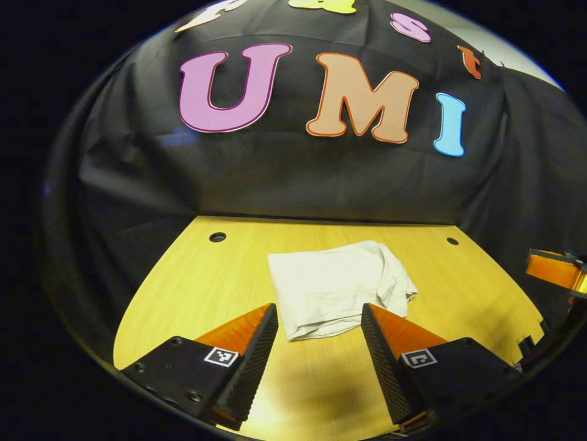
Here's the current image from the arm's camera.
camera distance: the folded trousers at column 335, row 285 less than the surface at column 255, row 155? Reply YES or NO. YES
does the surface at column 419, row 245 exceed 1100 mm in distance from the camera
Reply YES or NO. NO
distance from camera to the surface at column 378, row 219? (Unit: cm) 60.9 cm
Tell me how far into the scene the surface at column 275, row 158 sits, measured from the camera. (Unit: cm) 48.0 cm
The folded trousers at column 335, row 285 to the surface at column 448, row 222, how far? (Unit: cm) 62.2 cm
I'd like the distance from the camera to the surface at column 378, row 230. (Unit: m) 0.613 m
